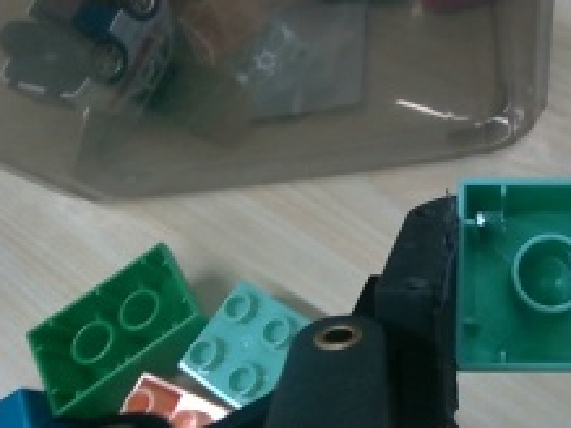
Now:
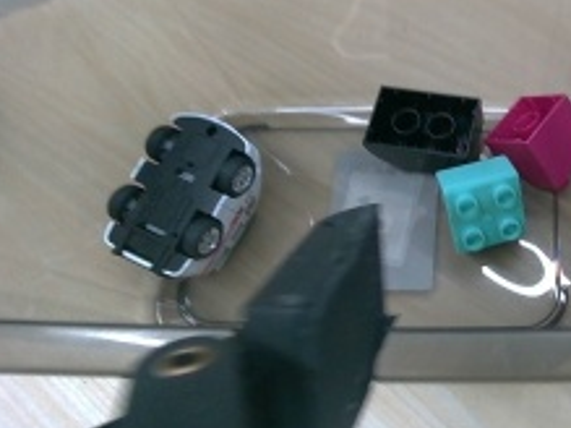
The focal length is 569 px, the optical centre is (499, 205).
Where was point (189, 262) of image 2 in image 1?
[86, 82]
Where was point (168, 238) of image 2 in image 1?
[61, 60]
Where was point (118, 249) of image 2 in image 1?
[13, 82]
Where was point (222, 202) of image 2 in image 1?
[119, 18]
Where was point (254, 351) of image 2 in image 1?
on the gripper
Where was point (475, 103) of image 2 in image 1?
out of view
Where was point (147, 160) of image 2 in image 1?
out of view
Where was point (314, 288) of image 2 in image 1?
on the gripper
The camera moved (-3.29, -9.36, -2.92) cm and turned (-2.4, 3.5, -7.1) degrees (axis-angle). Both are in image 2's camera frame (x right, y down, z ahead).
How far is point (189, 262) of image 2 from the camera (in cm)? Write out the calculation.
Same point in image 1: (86, 82)
Lens distortion: small
With the camera's turn undone = (86, 82) rotated by (2.4, -3.5, 7.1) degrees = (46, -5)
Shift in y = -5 - 262 = -267 px
Pixels from centre = -5 - 205 = -210 px
Depth = (focal length · move down - pixels from centre · move ahead) / shift = (569 · (-9.36) - (-210) · (-2.92)) / (-267) = (-5325.84 - 613.2) / (-267) = -5939.04 / (-267) = 22.2 cm
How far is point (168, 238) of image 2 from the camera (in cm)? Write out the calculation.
Same point in image 1: (61, 60)
Lens distortion: small
With the camera's turn undone = (61, 60) rotated by (2.4, -3.5, 7.1) degrees = (21, -33)
Shift in y = -33 - 238 = -271 px
Pixels from centre = -33 - 205 = -238 px
Depth = (focal length · move down - pixels from centre · move ahead) / shift = (569 · (-9.36) - (-238) · (-2.92)) / (-271) = (-5325.84 - 694.96) / (-271) = -6020.8 / (-271) = 22.2 cm
